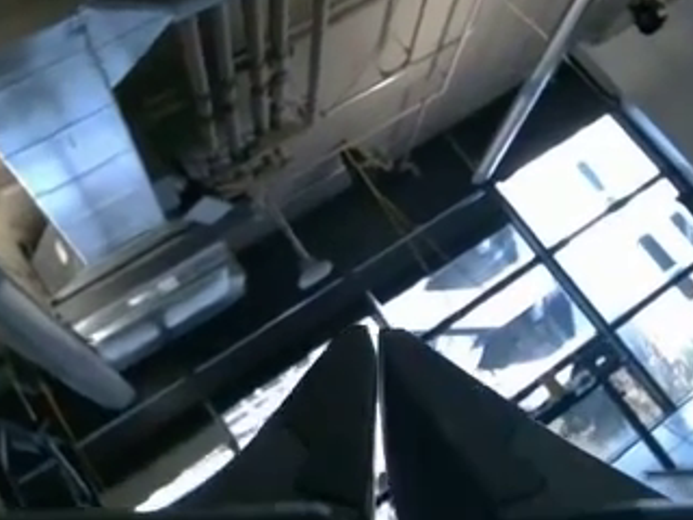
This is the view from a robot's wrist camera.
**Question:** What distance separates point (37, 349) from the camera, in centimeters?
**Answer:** approx. 294.9 centimeters

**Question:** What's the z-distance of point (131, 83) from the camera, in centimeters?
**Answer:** approx. 301.3 centimeters

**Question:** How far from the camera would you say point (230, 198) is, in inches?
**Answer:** approx. 151.8 inches

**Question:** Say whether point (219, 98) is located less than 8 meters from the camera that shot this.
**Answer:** yep

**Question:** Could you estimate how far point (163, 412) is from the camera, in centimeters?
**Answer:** approx. 468.7 centimeters

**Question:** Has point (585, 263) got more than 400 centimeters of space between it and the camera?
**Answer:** yep

